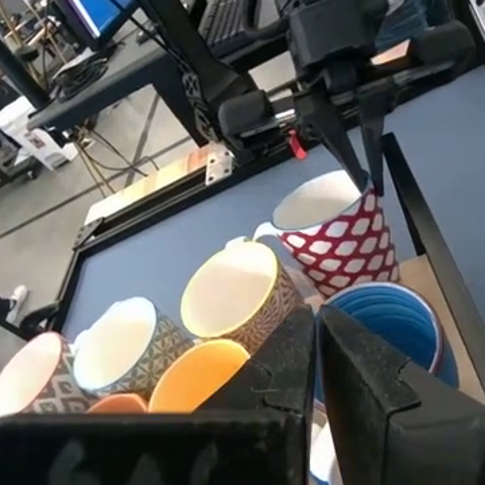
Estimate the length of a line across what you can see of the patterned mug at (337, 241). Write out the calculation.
True size ≈ 8.4 cm
Edge pixels: (309, 276), (376, 195)
Size in pixels = √((376 - 309)² + (276 - 195)²) = 105 px
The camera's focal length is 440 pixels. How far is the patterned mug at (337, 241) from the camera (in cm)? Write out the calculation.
Depth = focal length · true size / size in pixels = 440 · 8.4 / 105 = 35.2 cm
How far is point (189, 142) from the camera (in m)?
2.923
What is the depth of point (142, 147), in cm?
325.1
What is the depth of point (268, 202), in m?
0.634
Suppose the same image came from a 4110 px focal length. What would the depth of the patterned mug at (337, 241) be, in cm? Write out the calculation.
Depth = focal length · true size / size in pixels = 4110 · 8.4 / 105 = 328.8 cm
